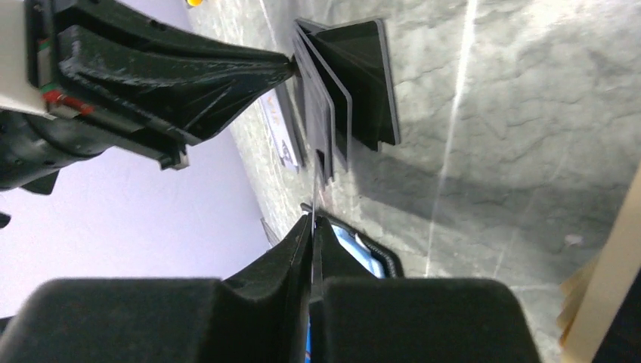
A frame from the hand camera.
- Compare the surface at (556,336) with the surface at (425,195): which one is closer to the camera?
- The surface at (556,336)
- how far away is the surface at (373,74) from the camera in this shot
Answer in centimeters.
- 14.5 cm
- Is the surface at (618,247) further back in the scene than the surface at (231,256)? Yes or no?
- No
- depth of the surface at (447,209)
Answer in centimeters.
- 13.7 cm
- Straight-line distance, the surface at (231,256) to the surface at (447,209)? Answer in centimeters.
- 78.0 cm
